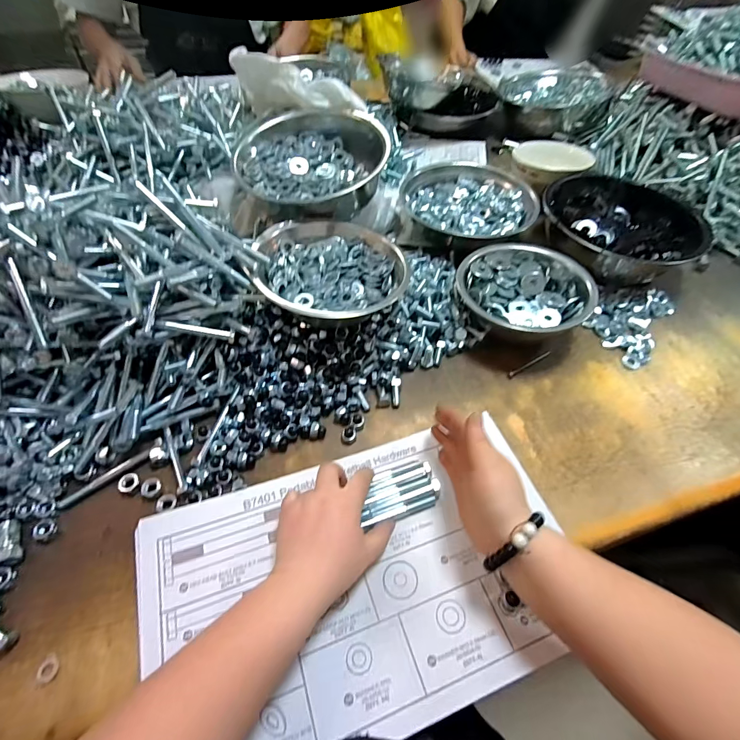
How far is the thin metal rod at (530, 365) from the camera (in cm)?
50.9
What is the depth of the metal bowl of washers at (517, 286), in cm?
52.7
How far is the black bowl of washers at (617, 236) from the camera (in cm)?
61.5
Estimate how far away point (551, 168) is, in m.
0.685
